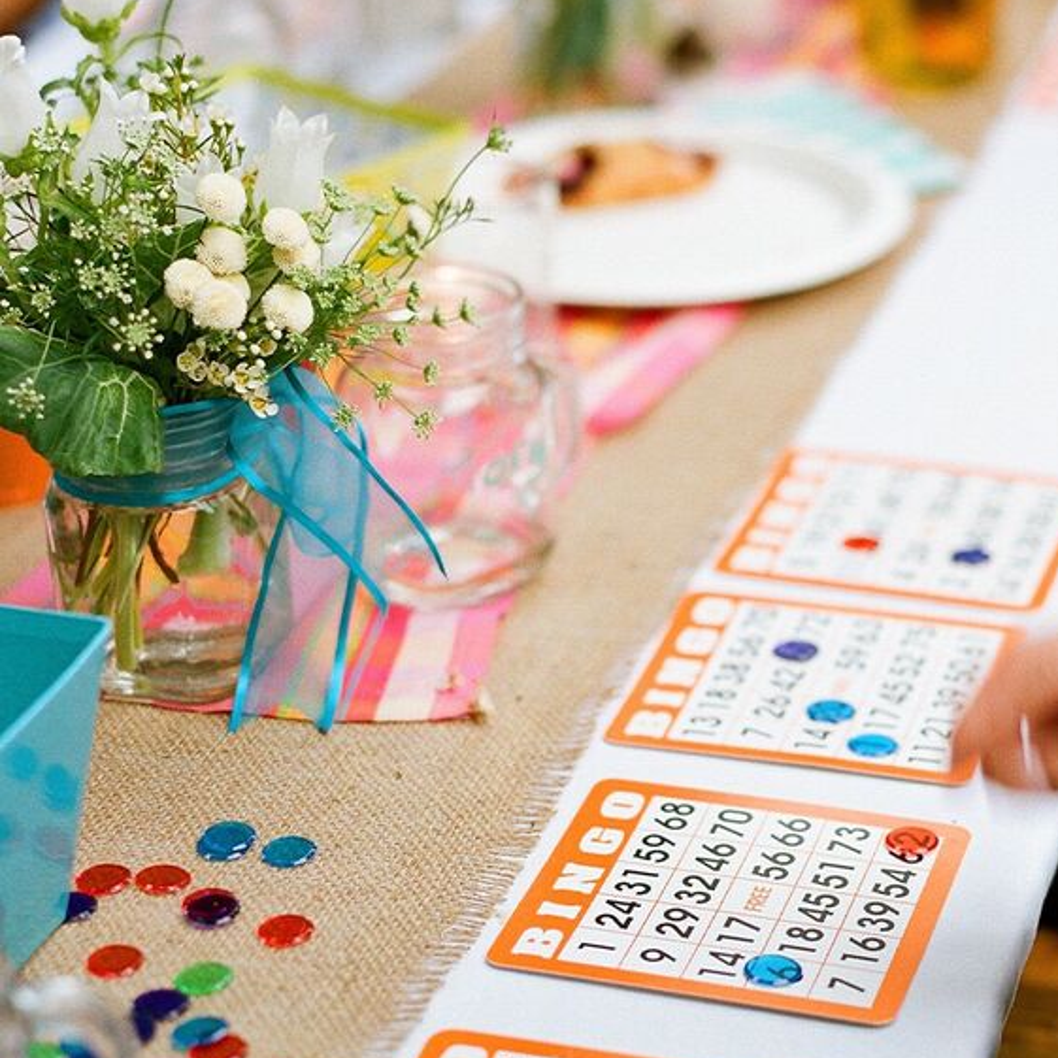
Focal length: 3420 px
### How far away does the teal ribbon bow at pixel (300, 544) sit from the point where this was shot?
From where the picture was taken, the teal ribbon bow at pixel (300, 544) is about 1.29 m away.

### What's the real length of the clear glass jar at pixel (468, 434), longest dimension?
Measured end to end, the clear glass jar at pixel (468, 434) is approximately 0.14 m.

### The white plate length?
The object referred to as the white plate is roughly 0.21 m long.

